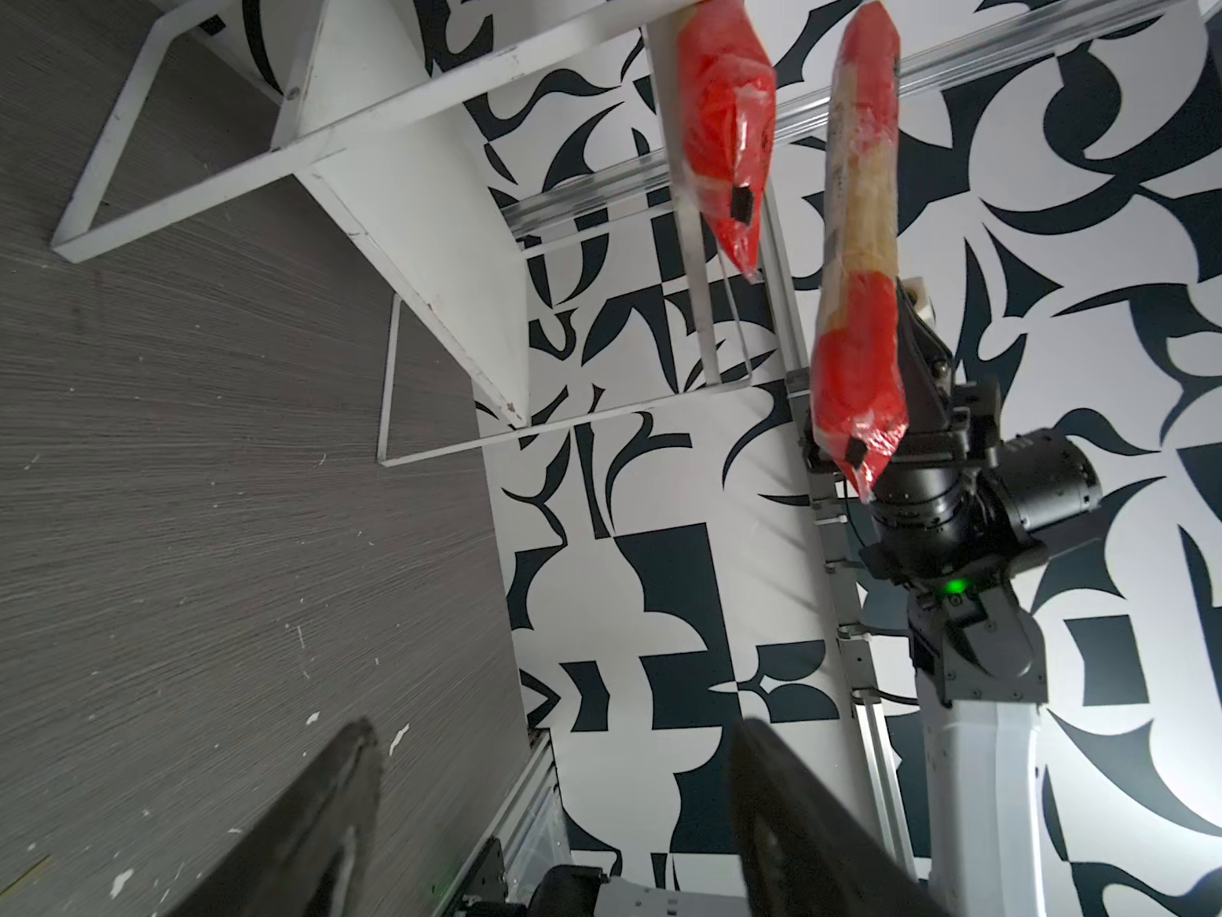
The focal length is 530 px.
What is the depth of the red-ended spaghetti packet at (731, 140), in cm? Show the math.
Actual size ≈ 3.3 cm
Edges: (682, 143), (772, 138)
Size in pixels = √((772 − 682)² + (143 − 138)²) = 90 px
Distance from the camera = focal length × actual size / size in pixels = 530 × 3.3 / 90 = 19.4 cm
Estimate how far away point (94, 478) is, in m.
0.287
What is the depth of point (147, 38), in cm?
36.6
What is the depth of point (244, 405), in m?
0.388
